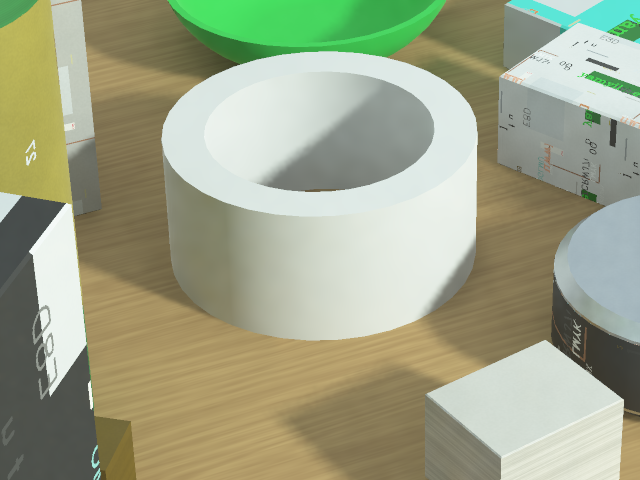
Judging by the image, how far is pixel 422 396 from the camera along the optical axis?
69.4 centimetres

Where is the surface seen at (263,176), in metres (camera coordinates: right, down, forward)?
(-0.020, -0.022, 0.783)

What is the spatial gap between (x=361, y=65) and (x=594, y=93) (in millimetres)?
81

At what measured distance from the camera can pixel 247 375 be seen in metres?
0.705

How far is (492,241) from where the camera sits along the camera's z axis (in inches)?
30.04

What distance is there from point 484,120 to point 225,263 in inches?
6.13

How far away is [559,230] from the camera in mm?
767

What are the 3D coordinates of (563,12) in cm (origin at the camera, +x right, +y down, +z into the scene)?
(9.1, -8.5, 83.7)

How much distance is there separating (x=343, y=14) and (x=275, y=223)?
21.5 cm

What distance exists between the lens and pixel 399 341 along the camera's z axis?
0.718m

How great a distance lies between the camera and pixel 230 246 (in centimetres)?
70.9

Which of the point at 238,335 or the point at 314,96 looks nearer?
the point at 238,335

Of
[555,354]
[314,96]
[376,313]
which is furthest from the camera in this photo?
[314,96]

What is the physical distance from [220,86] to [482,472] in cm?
19.2

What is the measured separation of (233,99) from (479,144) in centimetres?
10.6

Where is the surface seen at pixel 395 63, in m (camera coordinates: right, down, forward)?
(0.026, -0.061, 0.770)

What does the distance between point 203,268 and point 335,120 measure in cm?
8.5

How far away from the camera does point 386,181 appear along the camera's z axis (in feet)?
2.321

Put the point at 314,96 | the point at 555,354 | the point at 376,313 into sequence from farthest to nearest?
the point at 314,96 → the point at 376,313 → the point at 555,354

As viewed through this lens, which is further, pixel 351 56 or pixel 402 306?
pixel 351 56

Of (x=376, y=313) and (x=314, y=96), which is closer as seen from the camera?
(x=376, y=313)

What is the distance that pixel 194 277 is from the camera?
0.731m

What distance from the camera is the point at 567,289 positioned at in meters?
0.683
